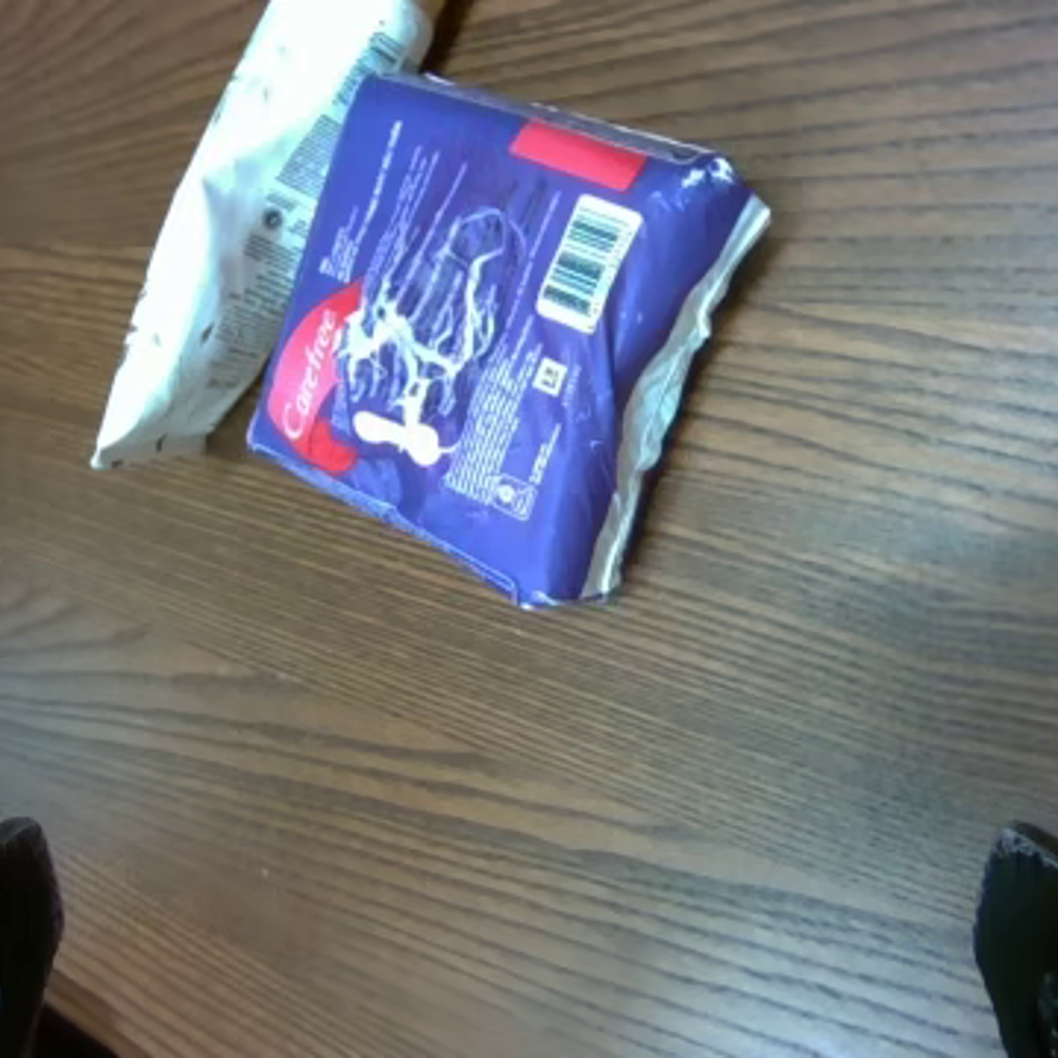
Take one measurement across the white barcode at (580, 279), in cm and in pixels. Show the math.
True size ≈ 3.2 cm
Edge pixels: (563, 322), (611, 205)
Size in pixels = √((611 − 563)² + (322 − 205)²) = 126 px
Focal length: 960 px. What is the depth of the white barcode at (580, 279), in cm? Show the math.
Distance = focal length × true size / size in pixels = 960 × 3.2 / 126 = 24.4 cm
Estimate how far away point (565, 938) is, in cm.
32.3
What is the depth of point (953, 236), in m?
0.256
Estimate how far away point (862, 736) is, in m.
0.272
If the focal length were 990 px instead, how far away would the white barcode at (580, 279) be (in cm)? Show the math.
Distance = focal length × true size / size in pixels = 990 × 3.2 / 126 = 25.1 cm
